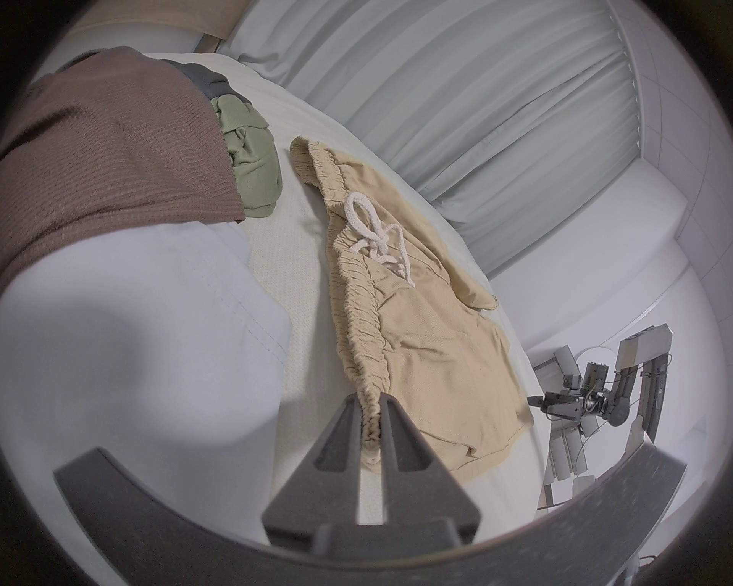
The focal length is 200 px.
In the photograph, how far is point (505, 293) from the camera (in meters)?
1.859

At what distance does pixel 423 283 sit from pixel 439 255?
0.057 meters

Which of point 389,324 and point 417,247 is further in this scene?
point 417,247

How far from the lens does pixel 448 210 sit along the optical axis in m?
1.308

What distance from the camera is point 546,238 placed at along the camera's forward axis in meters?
1.560

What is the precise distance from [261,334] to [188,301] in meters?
0.033

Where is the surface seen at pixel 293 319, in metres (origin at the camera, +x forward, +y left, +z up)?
(0.110, 0.042, -0.015)

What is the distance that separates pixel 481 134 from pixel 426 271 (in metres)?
1.294

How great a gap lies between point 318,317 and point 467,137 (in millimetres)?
1398

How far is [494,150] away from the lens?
928 mm

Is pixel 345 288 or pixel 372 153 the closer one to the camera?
pixel 345 288

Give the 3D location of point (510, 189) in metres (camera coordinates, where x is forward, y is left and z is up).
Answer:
(1.162, -1.072, 0.776)

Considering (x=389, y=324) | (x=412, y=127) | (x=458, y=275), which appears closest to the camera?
(x=389, y=324)

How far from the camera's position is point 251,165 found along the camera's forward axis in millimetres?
113

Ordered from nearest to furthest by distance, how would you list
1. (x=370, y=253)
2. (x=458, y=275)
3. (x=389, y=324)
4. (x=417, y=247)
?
(x=389, y=324) → (x=370, y=253) → (x=417, y=247) → (x=458, y=275)

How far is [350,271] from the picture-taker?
0.134m

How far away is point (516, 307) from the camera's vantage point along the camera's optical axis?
1.784m

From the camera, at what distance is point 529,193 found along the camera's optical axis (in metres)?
1.185

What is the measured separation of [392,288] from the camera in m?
0.149

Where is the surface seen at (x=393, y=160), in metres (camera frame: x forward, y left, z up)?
(1.017, -0.157, 0.772)

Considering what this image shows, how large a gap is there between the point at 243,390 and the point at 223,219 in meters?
0.083

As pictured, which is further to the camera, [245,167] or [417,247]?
[417,247]

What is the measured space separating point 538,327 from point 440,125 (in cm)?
205.4
